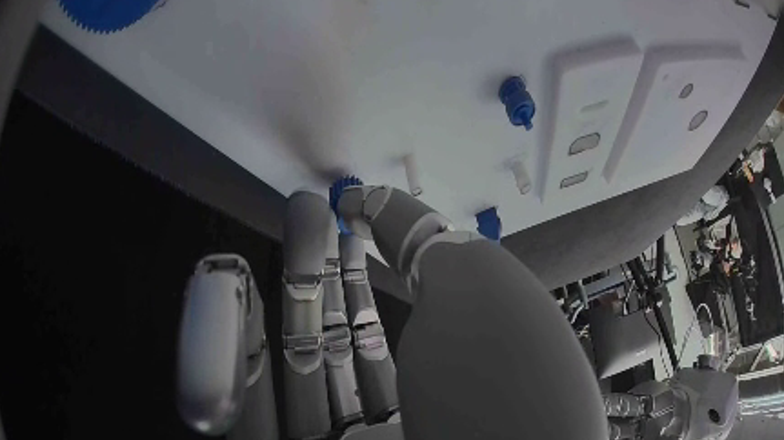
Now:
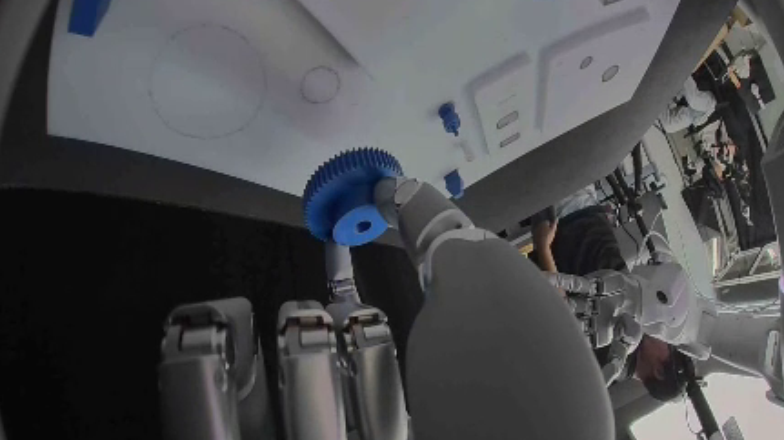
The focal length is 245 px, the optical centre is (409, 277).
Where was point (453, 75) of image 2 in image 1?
[539, 24]
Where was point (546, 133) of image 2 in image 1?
[609, 187]
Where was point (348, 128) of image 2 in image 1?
[346, 54]
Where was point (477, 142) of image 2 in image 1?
[536, 168]
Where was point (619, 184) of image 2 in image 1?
[639, 272]
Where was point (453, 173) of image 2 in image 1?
[490, 211]
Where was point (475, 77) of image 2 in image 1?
[567, 46]
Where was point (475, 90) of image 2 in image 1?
[563, 67]
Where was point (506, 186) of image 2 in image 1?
[539, 249]
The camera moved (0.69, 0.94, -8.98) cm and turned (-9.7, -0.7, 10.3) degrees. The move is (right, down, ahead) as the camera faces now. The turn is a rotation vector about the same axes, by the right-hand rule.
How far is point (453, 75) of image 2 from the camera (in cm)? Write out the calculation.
In image 1: (539, 24)
Lens distortion: too large to triangulate
Depth ≈ 14.5 cm
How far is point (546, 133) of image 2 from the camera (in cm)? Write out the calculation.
In image 1: (609, 187)
Lens distortion: too large to triangulate
Depth ≈ 25.3 cm
